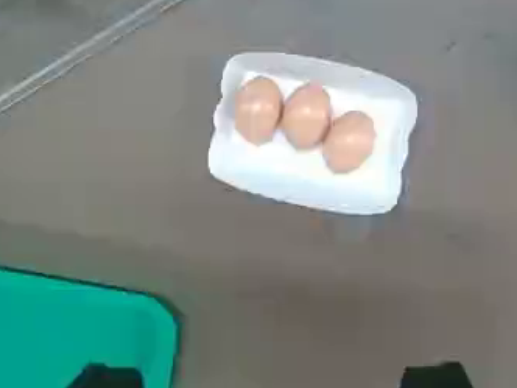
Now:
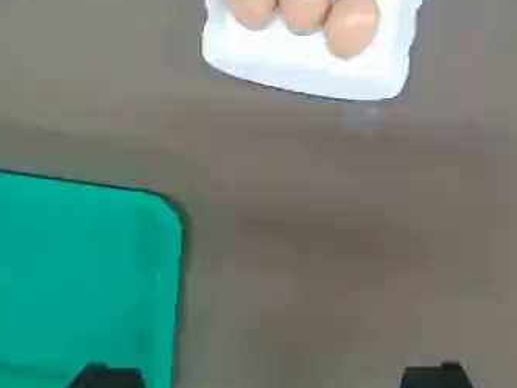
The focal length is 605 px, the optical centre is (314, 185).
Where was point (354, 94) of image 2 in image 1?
[349, 207]
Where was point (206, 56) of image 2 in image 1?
[210, 168]
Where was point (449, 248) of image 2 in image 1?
[439, 359]
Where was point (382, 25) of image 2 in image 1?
[377, 145]
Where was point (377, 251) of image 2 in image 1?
[368, 360]
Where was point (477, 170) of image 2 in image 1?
[466, 283]
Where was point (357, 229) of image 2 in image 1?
[349, 338]
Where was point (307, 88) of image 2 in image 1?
[305, 200]
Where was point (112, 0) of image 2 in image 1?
[126, 112]
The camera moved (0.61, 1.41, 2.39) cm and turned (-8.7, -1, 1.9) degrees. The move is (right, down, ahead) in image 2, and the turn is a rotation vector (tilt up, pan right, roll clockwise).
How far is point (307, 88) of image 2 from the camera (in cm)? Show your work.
Same point in image 1: (305, 200)
Lens distortion: small
Corrected for the turn = (305, 200) rotated by (8.7, 1, -1.9) degrees = (315, 108)
Parallax in y = 108 - 88 = 20 px
Pixels from centre = 108 - 185 = -77 px
Depth = (focal length * move down - pixels from centre * move ahead) / parallax = (605 * 1.41 - (-77) * 2.39) / 20 = (853.05 - (-184.03)) / 20 = 1037.08 / 20 = 51.9 cm
